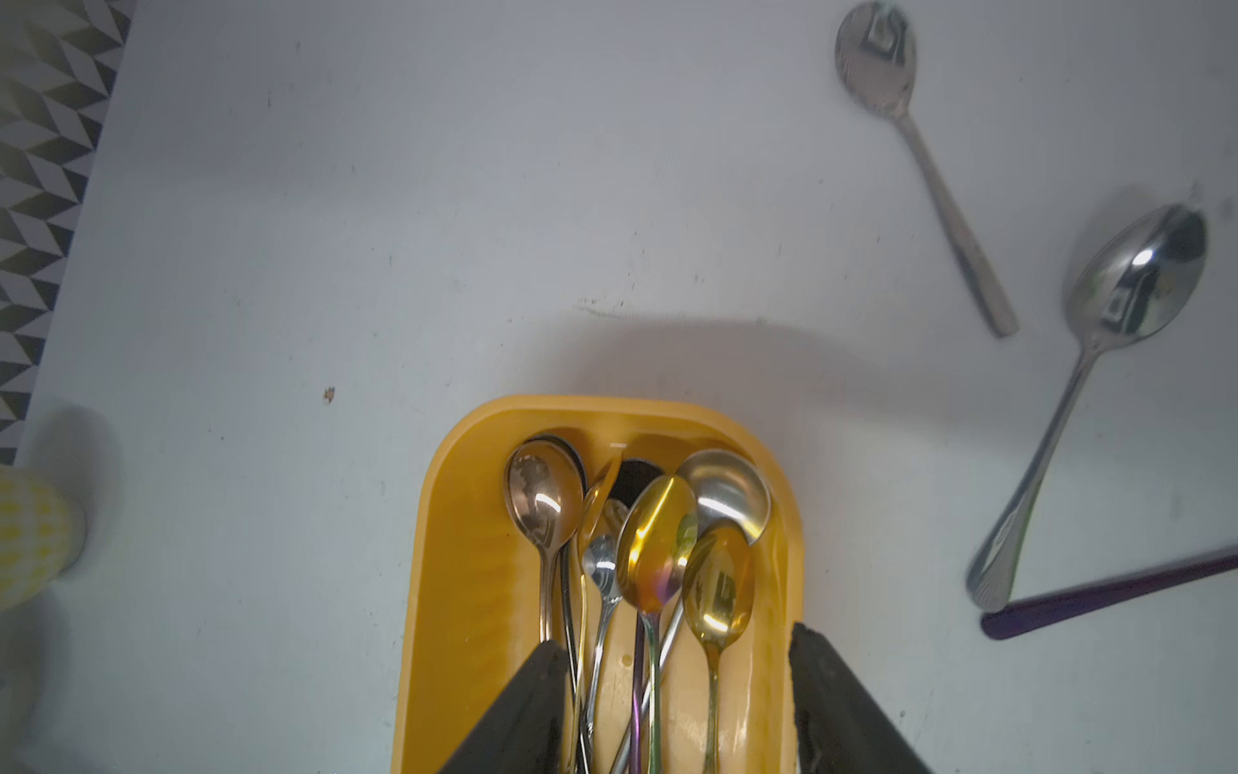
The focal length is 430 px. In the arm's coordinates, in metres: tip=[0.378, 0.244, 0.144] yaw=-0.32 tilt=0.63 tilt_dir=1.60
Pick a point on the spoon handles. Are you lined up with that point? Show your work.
Spoon handles: pixel (652, 671)
Going straight down, the gripper lands at: (707, 553)
Offset right in the picture ≈ -0.031 m
Offset up in the picture ≈ -0.059 m
Picture right, in the arm's axes = (cos(yaw), sin(yaw)) = (cos(-0.32), sin(-0.32)) = (0.949, -0.315)
Picture up, in the arm's axes = (-sin(yaw), cos(yaw)) = (0.315, 0.949)
Move = offset right × picture right + offset up × picture up = -0.031 × (0.949, -0.315) + (-0.059) × (0.315, 0.949) = (-0.048, -0.046) m
New position = tip + move = (0.378, 0.244) + (-0.048, -0.046) = (0.330, 0.198) m
Distance to move = √((-0.048)² + (-0.046)²) = 0.066 m
Lined up (within 0.02 m)? 0.066 ≥ 0.02, so no
